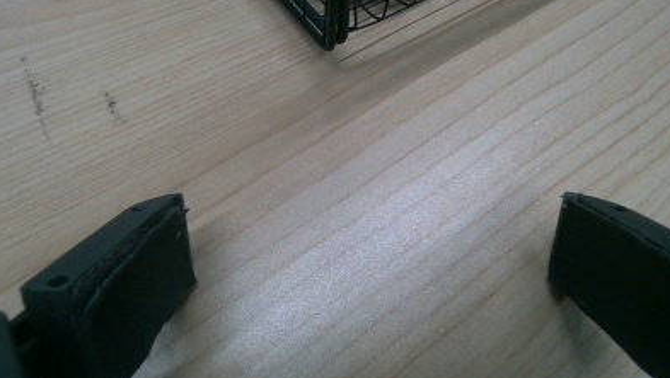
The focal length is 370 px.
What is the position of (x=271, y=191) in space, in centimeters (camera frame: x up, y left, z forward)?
(-0.1, 1.8, 10.8)

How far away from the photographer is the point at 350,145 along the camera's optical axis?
0.115m

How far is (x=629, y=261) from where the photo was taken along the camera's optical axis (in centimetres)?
6.8

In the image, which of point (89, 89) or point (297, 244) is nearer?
point (297, 244)

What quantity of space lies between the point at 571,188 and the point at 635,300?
0.048 m

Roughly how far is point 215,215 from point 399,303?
5.6cm

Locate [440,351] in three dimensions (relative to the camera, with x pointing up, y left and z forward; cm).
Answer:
(-3.9, -2.5, 8.9)

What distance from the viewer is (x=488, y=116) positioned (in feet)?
0.392

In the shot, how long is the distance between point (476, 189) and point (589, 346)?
1.84 inches

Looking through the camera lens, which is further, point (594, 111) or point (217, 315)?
point (594, 111)

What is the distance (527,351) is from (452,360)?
0.73 inches

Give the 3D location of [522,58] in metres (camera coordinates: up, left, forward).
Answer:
(0.046, -0.066, 0.131)

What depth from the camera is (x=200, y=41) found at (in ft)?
0.439

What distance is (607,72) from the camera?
0.128 metres

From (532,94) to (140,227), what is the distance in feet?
0.403

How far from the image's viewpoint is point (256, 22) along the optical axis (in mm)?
138

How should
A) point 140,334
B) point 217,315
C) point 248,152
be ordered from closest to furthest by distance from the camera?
point 140,334 → point 217,315 → point 248,152

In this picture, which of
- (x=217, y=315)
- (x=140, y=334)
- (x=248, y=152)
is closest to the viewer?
(x=140, y=334)

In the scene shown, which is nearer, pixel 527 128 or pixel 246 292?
pixel 246 292

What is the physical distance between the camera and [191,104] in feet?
0.398

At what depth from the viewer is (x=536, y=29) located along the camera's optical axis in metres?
0.137

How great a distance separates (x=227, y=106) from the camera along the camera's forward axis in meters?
0.121

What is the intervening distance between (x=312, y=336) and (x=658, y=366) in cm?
6.7
